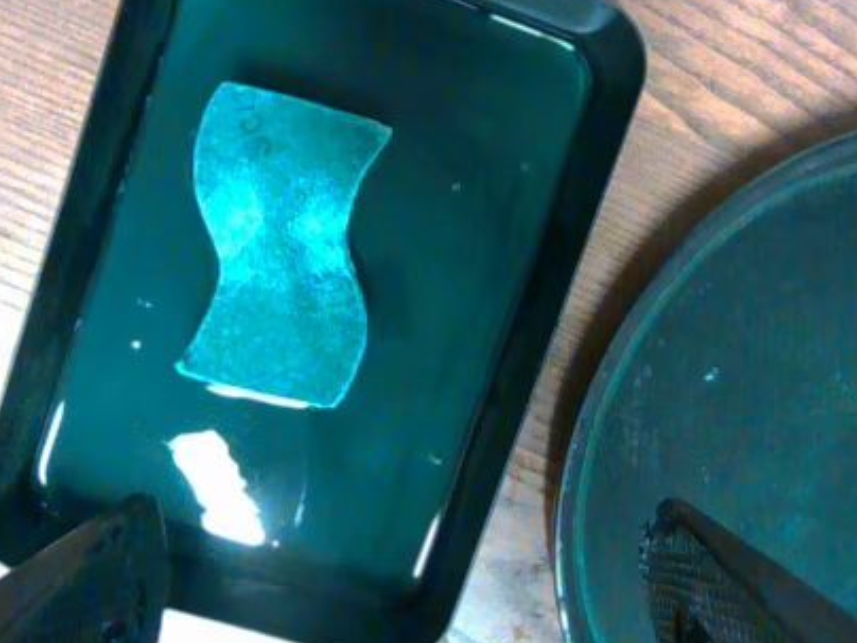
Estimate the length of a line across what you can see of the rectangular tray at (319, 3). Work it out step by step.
True span ≈ 18.8 cm
Opposite edges: (64, 200), (545, 344)
Apparent span = √((545 − 64)² + (344 − 200)²) = 502 px
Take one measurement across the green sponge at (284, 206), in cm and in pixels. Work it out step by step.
True span ≈ 11.6 cm
Opposite edges: (262, 399), (297, 98)
Apparent span = √((297 − 262)² + (399 − 98)²) = 303 px
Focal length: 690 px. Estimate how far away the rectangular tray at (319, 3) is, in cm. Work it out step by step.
Distance = focal length × true span ÷ apparent span = 690 × 18.8 ÷ 502 = 25.8 cm
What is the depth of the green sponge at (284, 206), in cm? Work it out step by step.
Distance = focal length × true span ÷ apparent span = 690 × 11.6 ÷ 303 = 26.4 cm
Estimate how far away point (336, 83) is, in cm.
28.3
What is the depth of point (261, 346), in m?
0.267
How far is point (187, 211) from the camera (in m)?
0.281
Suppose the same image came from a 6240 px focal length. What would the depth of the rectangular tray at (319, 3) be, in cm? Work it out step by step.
Distance = focal length × true span ÷ apparent span = 6240 × 18.8 ÷ 502 = 233.7 cm
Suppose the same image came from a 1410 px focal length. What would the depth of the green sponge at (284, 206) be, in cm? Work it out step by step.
Distance = focal length × true span ÷ apparent span = 1410 × 11.6 ÷ 303 = 54.0 cm
